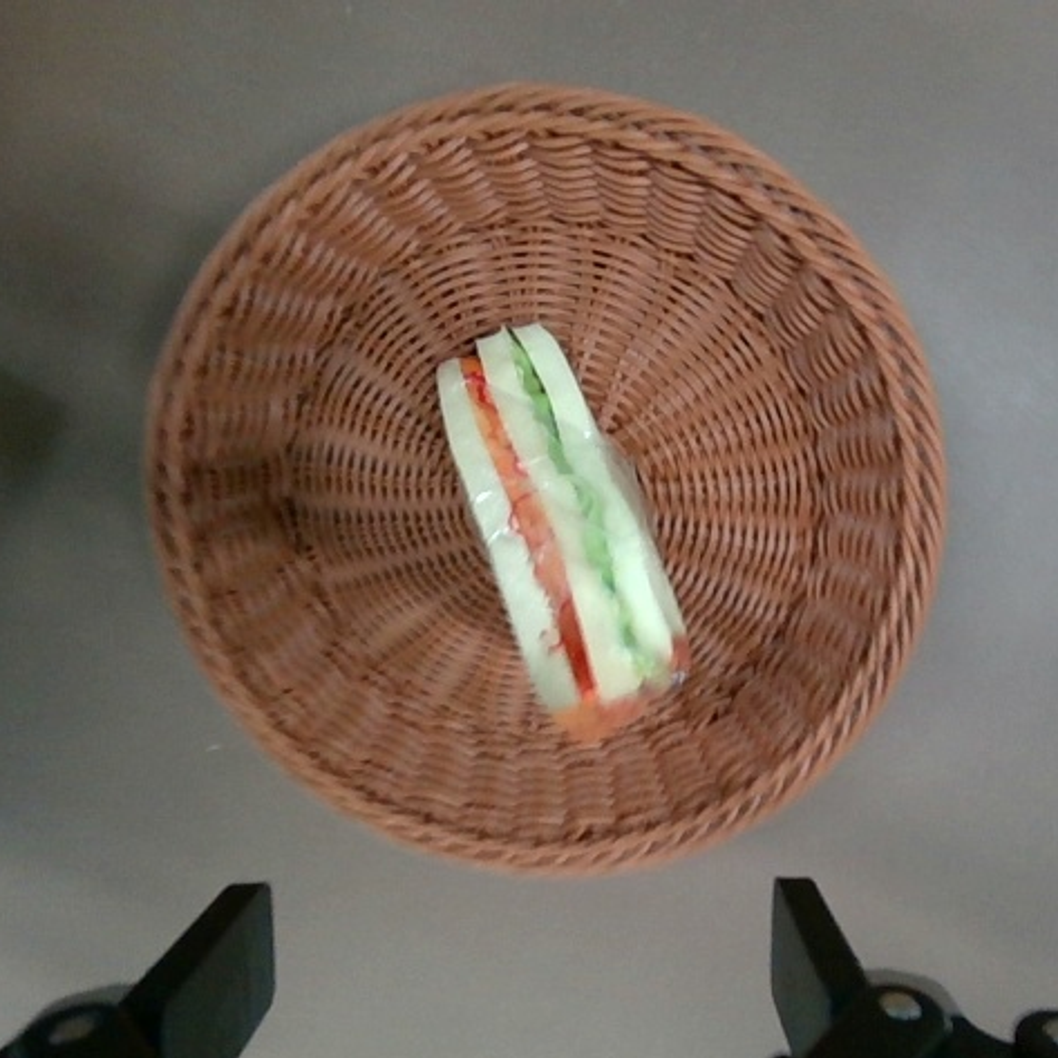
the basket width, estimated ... 28.9 cm
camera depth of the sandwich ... 27.9 cm
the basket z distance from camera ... 32.3 cm
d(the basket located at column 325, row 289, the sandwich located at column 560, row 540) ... 13.9 cm
